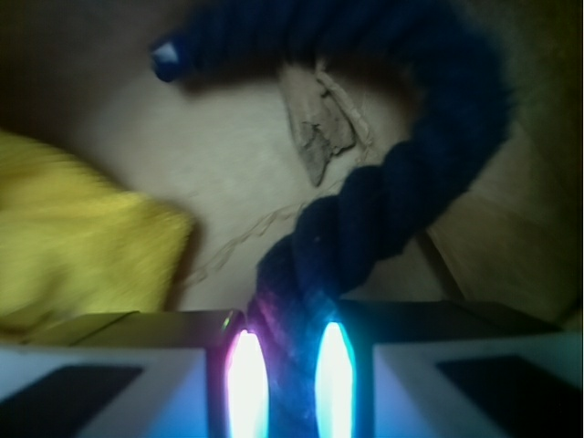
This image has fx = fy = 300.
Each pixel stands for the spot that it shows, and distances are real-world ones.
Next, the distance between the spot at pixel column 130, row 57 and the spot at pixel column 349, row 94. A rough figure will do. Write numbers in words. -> Eight centimetres
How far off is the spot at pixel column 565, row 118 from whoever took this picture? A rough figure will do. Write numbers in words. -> Nine centimetres
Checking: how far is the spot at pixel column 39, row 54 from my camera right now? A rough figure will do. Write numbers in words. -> Nine centimetres
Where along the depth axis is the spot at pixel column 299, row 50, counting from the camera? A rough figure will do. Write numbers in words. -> Nine centimetres
